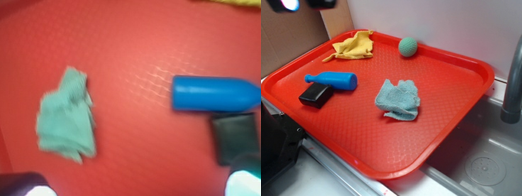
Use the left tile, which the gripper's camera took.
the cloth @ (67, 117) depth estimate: 23.3 cm
